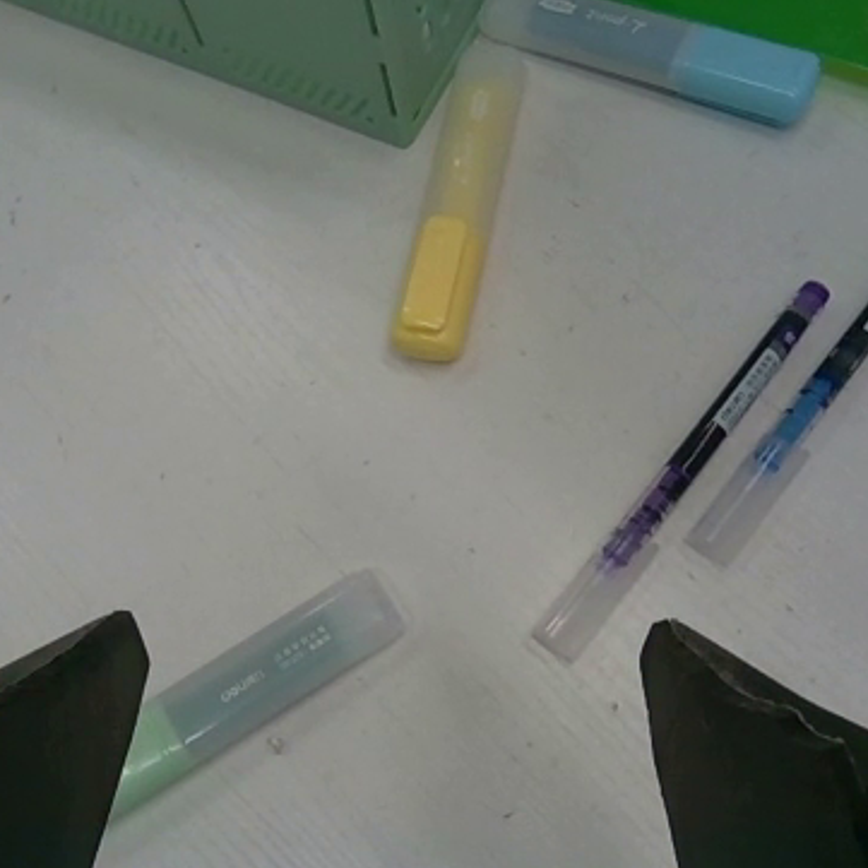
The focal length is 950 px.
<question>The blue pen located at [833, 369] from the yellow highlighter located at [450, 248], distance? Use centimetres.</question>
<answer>Approx. 12.4 centimetres.</answer>
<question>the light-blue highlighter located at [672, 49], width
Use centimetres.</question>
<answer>Approx. 2.3 centimetres.</answer>
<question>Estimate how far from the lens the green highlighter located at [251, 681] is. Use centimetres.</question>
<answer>Approx. 28.3 centimetres.</answer>
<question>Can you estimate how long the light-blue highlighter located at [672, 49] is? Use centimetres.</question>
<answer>Approx. 11.7 centimetres.</answer>
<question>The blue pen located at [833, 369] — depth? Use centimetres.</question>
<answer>Approx. 28.5 centimetres.</answer>
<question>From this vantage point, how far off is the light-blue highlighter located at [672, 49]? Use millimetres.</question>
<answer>Approx. 313 millimetres.</answer>
